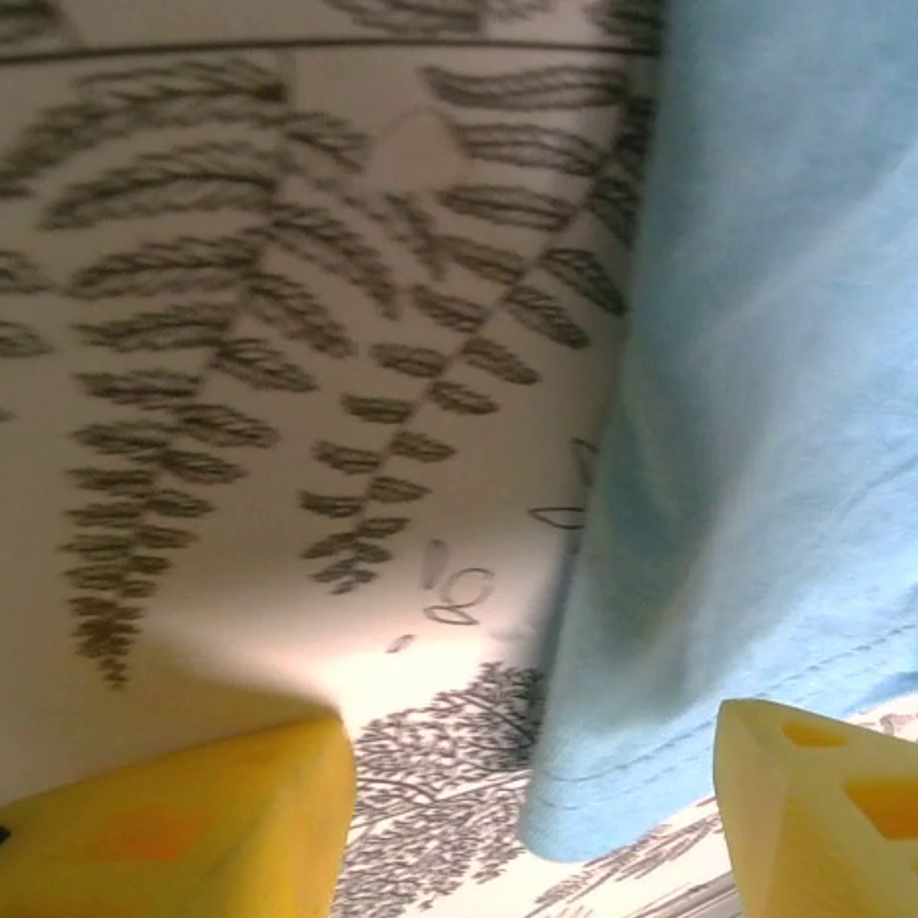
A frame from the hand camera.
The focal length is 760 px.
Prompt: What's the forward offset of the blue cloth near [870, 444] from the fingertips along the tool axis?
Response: 0.7 inches

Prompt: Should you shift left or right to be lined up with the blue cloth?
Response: right

